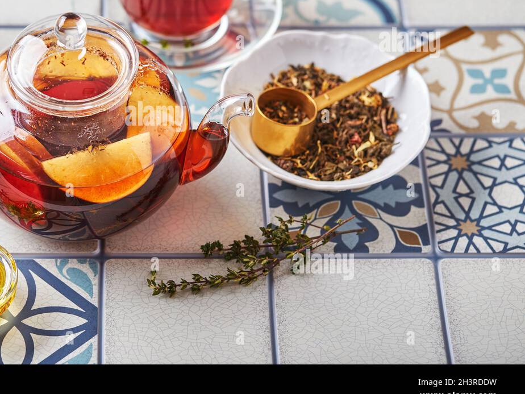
How far away from the viewer does the golden tea scoop at column 311, row 106 sit?

Somewhere near 784 millimeters.

Determine whether the thyme sprig at column 254, row 254 is located at a distance greater than 1000 millimeters from the camera. Write 1 for yes and 0 for no.

0

Okay, how far behind the glass teapot at column 74, row 128 does the white ceramic bowl at column 348, row 68 sit?

Approximately 143 millimeters.

The glass teapot at column 74, row 128 is how far from the surface at column 376, row 215?

About 218 millimeters.

What is the distance between the camera and the surface at column 521, row 167?

That's 799 millimeters.

